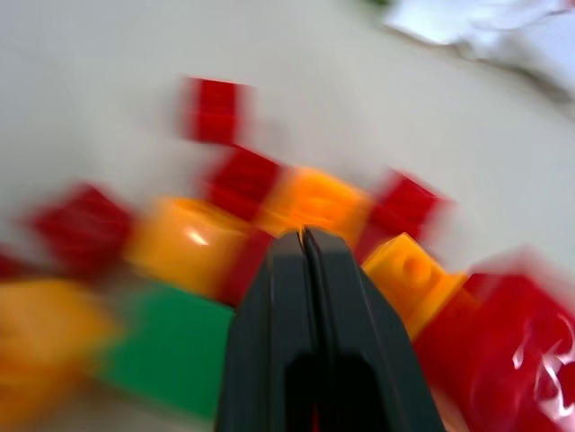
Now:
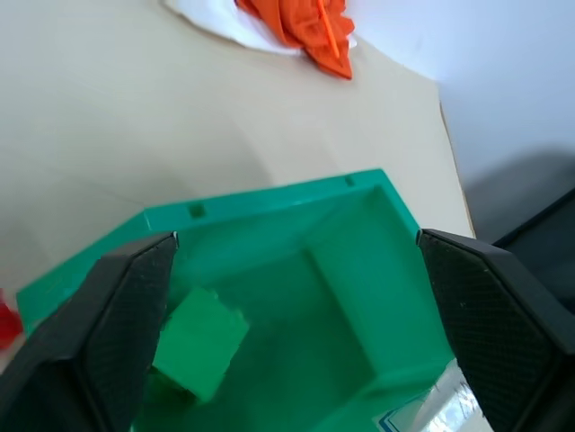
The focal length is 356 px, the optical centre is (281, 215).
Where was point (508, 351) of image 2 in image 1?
on the gripper
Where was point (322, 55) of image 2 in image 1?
out of view
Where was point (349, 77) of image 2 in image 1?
out of view
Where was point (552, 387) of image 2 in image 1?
on the gripper
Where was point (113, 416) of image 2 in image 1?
on the gripper
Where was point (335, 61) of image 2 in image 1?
out of view
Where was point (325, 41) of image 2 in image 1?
out of view
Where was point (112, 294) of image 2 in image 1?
on the gripper
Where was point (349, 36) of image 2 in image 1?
out of view
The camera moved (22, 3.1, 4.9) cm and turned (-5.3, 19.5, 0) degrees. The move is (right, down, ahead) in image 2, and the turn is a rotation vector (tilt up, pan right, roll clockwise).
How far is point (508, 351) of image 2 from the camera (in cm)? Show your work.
Same point in image 1: it moves with the camera, so can't triangulate
Estimated depth ≈ 6.6 cm
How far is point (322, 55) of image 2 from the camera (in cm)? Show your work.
Same point in image 1: out of view, so can't triangulate
Estimated depth ≈ 43.2 cm
